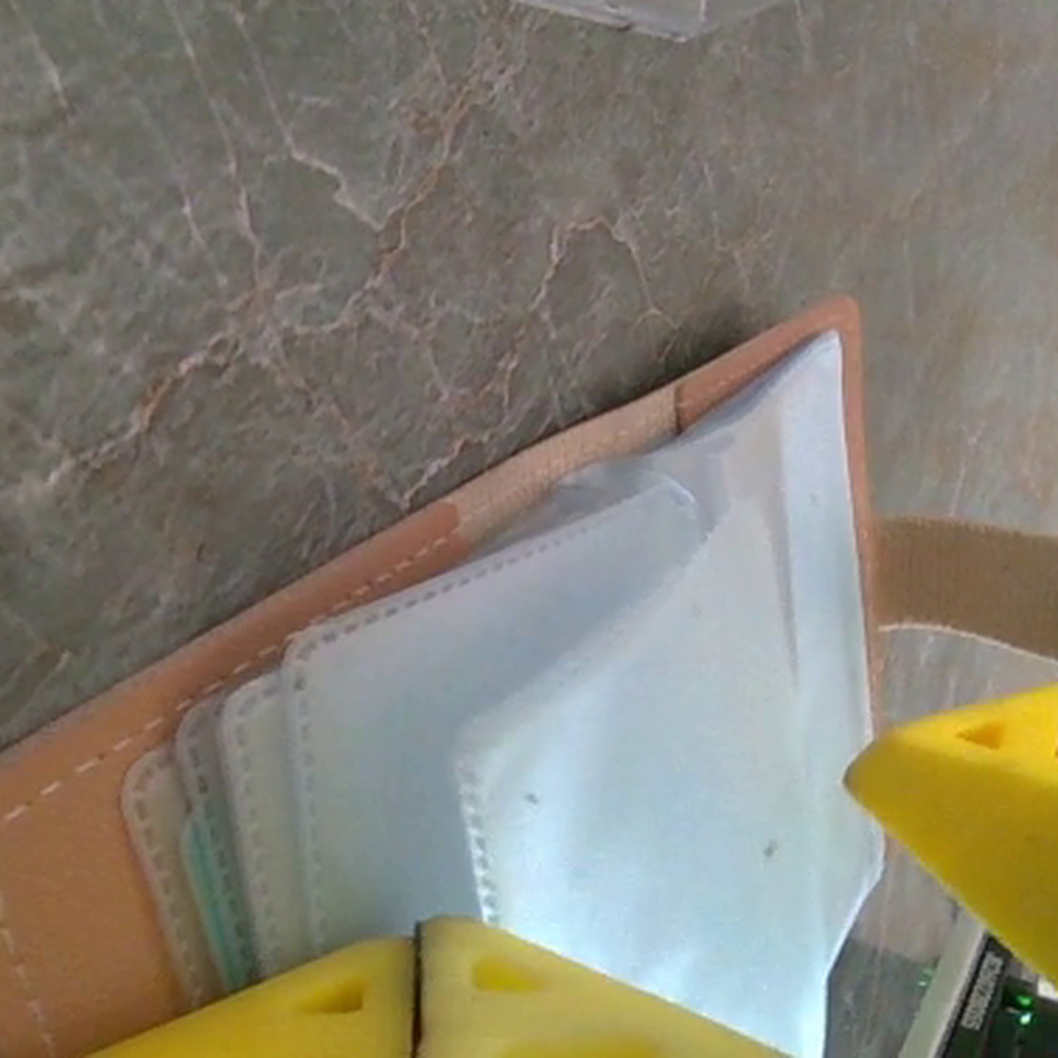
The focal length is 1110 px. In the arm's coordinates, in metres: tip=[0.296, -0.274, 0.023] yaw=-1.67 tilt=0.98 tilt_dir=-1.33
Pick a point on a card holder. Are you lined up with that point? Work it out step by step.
Card holder: at (63, 865)
Spot straight below the gripper: (317, 940)
Offset right in the picture ≈ -0.028 m
Offset up in the picture ≈ 0.018 m
Picture right, in the arm's axes = (cos(yaw), sin(yaw)) = (cos(-1.67), sin(-1.67)) = (-0.099, -0.995)
Picture up, in the arm's axes = (-sin(yaw), cos(yaw)) = (0.995, -0.099)
Move = offset right × picture right + offset up × picture up = -0.028 × (-0.099, -0.995) + 0.018 × (0.995, -0.099) = (0.021, 0.026) m
New position = tip + move = (0.296, -0.274) + (0.021, 0.026) = (0.317, -0.248) m
Distance to move = √(0.021² + 0.026²) = 0.033 m
Lined up (within 0.02 m)? 0.033 ≥ 0.02, so no
